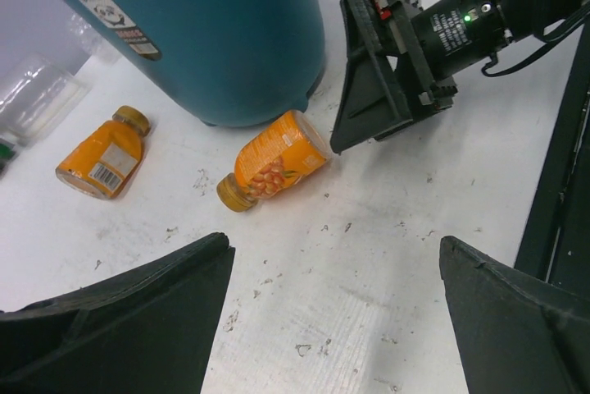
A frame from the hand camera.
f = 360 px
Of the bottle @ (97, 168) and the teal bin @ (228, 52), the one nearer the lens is the teal bin.
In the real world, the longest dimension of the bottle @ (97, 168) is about 0.120m.
